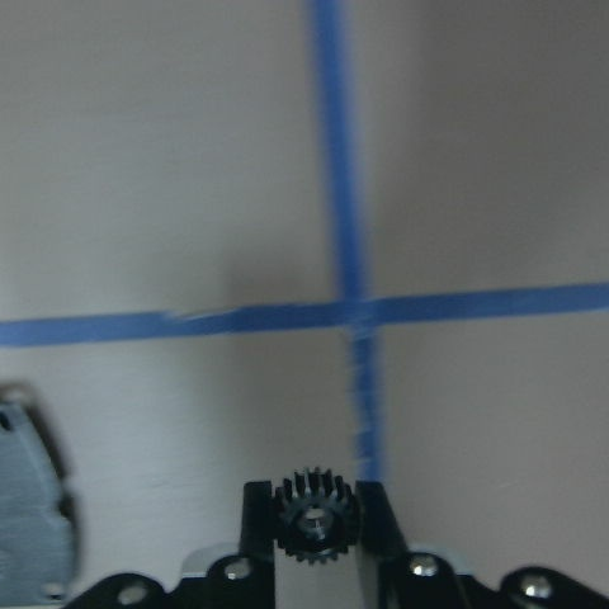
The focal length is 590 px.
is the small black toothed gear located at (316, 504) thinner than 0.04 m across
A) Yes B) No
A) Yes
